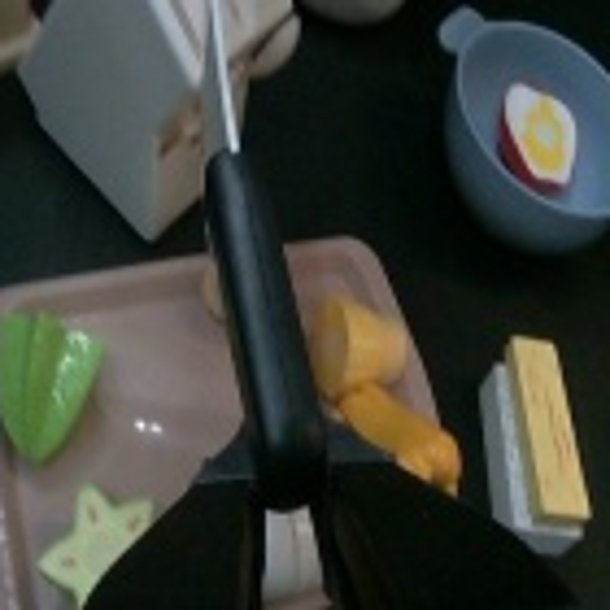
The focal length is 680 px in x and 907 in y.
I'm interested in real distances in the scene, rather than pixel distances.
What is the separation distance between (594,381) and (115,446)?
0.855 ft

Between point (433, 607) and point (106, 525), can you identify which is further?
point (106, 525)

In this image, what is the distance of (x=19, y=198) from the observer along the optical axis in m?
0.35

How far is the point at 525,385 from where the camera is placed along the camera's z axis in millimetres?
330

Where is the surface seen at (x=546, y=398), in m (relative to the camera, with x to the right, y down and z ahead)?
(0.115, 0.034, 0.330)

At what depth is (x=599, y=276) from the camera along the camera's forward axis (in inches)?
16.51

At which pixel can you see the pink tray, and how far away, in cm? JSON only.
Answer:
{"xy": [172, 398], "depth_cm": 31.8}

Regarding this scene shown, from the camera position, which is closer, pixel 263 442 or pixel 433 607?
pixel 433 607

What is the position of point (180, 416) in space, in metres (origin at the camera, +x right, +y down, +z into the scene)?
(-0.059, 0.039, 0.315)

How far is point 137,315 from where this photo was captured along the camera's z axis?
0.33 meters

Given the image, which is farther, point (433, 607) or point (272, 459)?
point (272, 459)

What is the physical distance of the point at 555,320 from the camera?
1.300 feet

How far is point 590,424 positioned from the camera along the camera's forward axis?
371 millimetres

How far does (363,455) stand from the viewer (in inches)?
4.80

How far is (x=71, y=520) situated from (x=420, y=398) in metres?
0.17

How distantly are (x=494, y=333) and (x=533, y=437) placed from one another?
0.241 feet

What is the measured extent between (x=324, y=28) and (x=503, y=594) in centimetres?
41.2

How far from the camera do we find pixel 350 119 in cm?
42.8
